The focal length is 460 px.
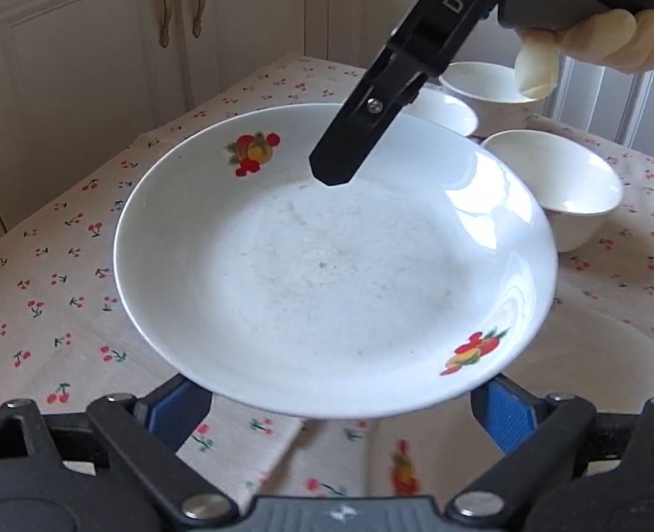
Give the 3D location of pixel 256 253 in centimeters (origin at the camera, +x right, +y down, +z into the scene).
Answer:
(-3.0, -0.5, 19.6)

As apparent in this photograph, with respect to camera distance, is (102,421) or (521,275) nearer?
(102,421)

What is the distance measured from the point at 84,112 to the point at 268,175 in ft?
1.589

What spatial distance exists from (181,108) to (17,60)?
0.330 meters

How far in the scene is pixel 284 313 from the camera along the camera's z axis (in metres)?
0.175

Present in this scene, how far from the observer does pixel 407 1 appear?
0.806m

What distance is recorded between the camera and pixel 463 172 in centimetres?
20.4

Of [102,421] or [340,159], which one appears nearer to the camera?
[102,421]

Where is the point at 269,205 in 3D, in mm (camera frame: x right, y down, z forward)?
(-27, -28, 215)

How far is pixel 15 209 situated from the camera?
0.505 meters

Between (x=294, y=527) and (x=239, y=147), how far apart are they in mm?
190

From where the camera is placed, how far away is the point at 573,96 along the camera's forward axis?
758 millimetres

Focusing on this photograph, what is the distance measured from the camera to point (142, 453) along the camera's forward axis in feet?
0.239

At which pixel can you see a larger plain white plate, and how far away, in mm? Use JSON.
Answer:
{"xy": [627, 371], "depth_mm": 212}

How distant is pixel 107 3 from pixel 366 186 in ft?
1.758

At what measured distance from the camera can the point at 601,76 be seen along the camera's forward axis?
69.9 centimetres

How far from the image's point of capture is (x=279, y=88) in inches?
20.36

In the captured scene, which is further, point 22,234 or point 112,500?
point 22,234
